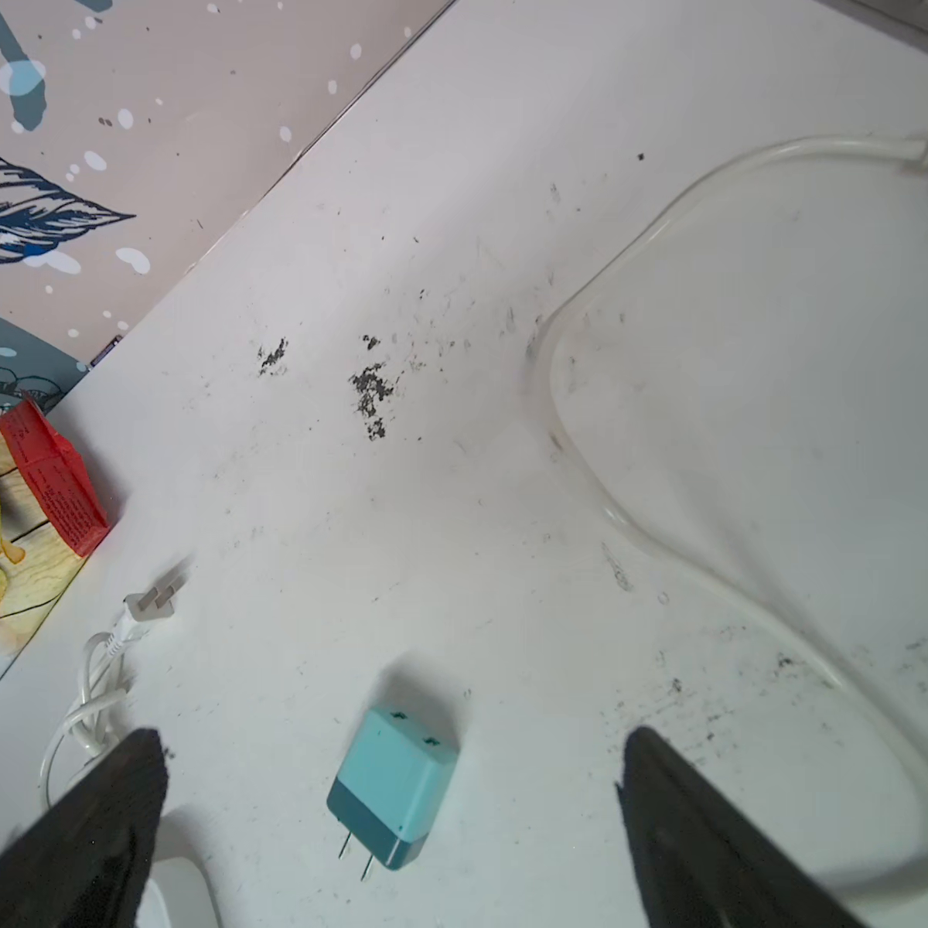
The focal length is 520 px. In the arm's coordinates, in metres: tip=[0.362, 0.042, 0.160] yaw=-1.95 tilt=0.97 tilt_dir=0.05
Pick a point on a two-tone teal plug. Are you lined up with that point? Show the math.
Two-tone teal plug: at (393, 793)
Where the gripper would land if it went straight down: (572, 709)
Offset right in the image ≈ -0.069 m
Offset up in the image ≈ -0.029 m
Image right, in the arm's axes = (cos(yaw), sin(yaw)) = (cos(-1.95), sin(-1.95)) = (-0.370, -0.929)
Image up, in the arm's axes = (-sin(yaw), cos(yaw)) = (0.929, -0.370)
Move = offset right × image right + offset up × image up = -0.069 × (-0.370, -0.929) + (-0.029) × (0.929, -0.370) = (-0.001, 0.075) m
Goal = tip + move = (0.362, 0.042) + (-0.001, 0.075) = (0.361, 0.117) m
Length of the move = √((-0.001)² + 0.075²) = 0.075 m
Lined up (within 0.02 m)? 0.075 ≥ 0.02, so no
